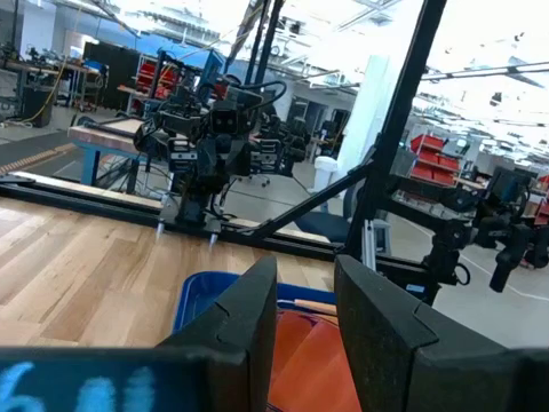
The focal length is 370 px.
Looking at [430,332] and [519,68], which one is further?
[519,68]

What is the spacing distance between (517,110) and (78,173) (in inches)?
204.67

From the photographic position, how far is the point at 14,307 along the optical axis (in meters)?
0.41

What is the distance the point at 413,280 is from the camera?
886mm

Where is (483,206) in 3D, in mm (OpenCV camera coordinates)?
(454, 1, 800)

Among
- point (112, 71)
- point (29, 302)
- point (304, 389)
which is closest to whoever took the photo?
point (304, 389)

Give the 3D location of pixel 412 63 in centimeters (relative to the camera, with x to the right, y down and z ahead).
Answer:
(26.5, -27.5, 71.2)

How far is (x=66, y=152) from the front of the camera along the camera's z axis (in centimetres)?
448.8

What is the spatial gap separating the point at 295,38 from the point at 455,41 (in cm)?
206.9

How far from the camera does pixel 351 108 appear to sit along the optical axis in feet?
16.61

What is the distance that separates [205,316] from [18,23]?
609.9 cm

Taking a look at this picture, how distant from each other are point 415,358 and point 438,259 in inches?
36.85

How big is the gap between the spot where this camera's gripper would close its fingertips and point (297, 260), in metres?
0.69

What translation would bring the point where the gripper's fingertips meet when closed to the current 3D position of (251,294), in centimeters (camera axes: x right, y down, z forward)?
(-1.5, -0.1, -3.1)

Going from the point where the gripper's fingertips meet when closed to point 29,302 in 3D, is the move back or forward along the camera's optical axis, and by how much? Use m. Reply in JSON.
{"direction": "forward", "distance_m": 0.316}

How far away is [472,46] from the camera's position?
4687 mm

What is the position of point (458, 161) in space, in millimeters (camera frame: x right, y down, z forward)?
(2535, -609, 5093)

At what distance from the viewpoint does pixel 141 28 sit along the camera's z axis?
15.828ft

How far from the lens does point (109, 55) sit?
4.88m

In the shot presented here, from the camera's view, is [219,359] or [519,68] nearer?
[219,359]

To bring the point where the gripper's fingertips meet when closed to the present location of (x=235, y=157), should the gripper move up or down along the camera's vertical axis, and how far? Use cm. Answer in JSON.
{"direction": "up", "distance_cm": 9.7}

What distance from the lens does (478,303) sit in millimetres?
3558

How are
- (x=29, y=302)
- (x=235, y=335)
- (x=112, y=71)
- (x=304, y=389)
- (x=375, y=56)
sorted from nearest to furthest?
(x=235, y=335), (x=304, y=389), (x=29, y=302), (x=375, y=56), (x=112, y=71)

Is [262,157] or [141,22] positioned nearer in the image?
[262,157]

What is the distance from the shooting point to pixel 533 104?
15.672 ft

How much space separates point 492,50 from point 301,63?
242.5 cm
